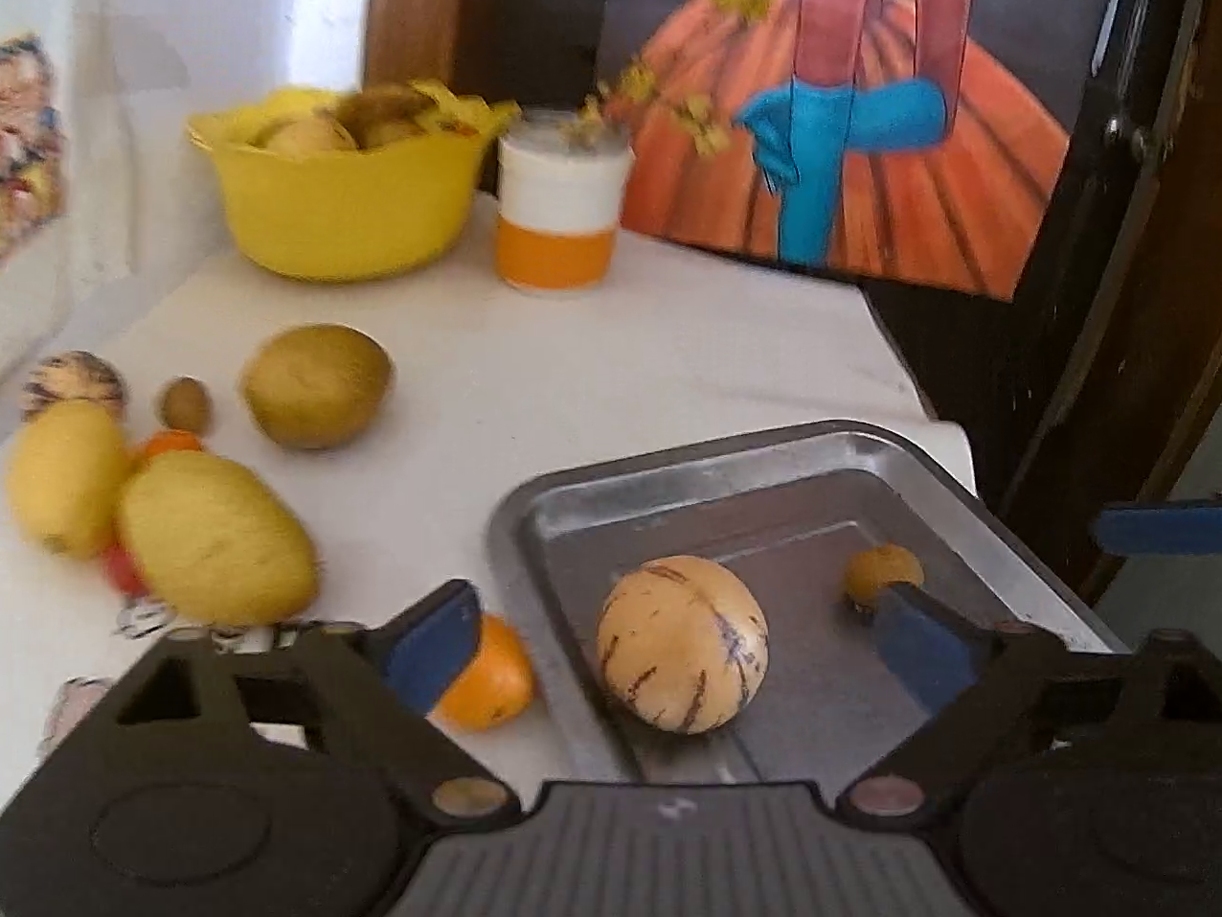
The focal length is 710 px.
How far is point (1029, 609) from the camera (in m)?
0.258
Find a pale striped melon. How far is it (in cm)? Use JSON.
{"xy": [683, 646], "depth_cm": 18.6}
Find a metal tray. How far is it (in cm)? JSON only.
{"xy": [520, 521], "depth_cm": 25.8}
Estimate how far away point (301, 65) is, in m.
0.467
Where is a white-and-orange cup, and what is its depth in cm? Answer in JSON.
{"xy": [558, 224], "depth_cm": 41.2}
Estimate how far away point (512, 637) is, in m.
0.196
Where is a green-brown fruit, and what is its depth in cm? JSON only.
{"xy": [316, 385], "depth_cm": 25.6}
